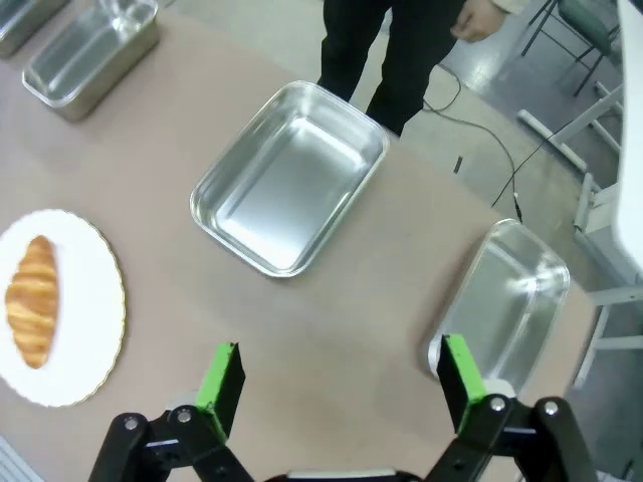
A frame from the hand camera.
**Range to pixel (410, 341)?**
368 millimeters

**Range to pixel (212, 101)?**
397 millimeters

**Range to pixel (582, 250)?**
1456 millimeters

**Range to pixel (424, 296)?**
380 millimeters

